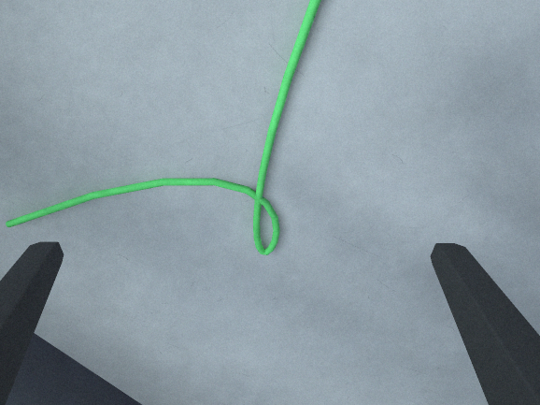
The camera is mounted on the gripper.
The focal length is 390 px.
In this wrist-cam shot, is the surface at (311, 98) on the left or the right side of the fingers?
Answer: I'd say right.
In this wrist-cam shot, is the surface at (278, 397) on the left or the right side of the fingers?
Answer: I'd say right.
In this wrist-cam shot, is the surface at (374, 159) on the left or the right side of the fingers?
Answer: I'd say right.
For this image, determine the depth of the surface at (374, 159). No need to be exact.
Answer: The camera is 20 centimetres from the surface at (374, 159).
